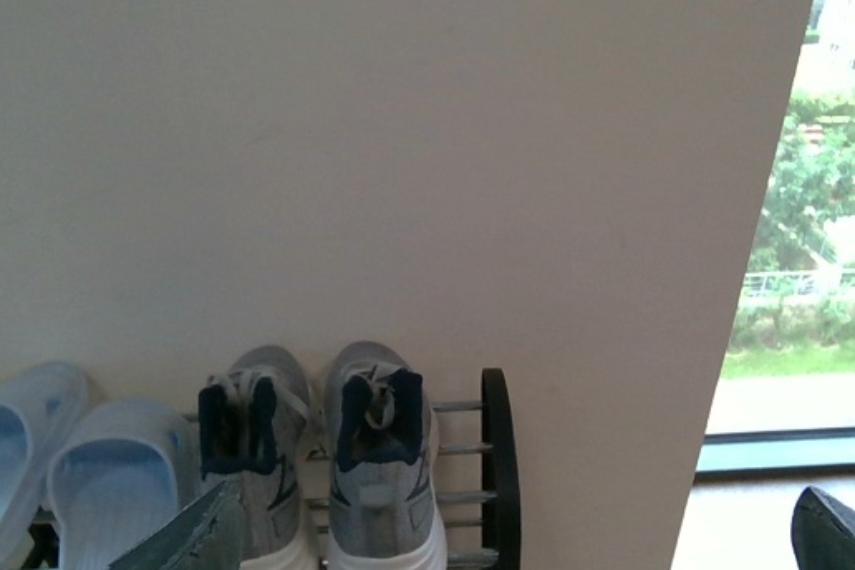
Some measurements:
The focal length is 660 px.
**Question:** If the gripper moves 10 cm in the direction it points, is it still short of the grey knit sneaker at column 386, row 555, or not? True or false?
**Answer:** true

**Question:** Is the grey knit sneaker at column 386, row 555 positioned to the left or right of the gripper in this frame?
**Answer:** left

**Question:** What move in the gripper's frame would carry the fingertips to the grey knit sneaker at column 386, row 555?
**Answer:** left: 6.3 cm; down: 27.2 cm; forward: 24.4 cm

